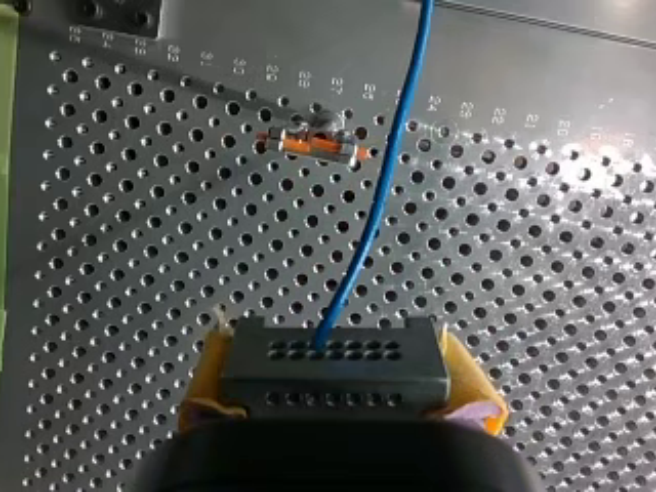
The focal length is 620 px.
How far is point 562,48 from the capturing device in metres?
0.368

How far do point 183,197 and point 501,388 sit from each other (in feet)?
0.816

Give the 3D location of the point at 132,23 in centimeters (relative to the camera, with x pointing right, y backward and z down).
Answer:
(-11.4, -36.6, -13.0)

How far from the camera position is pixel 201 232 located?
0.400 m

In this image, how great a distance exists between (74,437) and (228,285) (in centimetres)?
16.2

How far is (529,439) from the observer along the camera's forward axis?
427mm

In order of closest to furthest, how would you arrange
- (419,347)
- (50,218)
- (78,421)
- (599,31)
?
1. (419,347)
2. (599,31)
3. (50,218)
4. (78,421)

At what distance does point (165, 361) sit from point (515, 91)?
287 mm

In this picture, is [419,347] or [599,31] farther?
[599,31]

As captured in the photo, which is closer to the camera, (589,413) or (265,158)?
(265,158)

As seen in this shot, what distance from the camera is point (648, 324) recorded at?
0.406 meters

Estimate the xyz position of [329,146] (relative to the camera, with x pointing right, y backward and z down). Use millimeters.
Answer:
(0, -226, -36)

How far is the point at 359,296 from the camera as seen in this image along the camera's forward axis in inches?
16.03

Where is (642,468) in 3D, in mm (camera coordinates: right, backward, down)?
(220, -430, 156)

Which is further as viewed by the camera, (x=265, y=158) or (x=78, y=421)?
(x=78, y=421)

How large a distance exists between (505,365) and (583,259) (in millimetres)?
87

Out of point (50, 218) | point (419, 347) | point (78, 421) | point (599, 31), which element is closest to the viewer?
point (419, 347)

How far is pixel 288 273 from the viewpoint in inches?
15.93

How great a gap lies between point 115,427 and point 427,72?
31.9 centimetres

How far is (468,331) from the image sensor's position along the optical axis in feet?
1.346

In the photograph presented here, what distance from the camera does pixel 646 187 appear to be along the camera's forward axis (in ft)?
1.278

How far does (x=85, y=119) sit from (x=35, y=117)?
1.20 inches

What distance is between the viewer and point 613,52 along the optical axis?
1.204ft
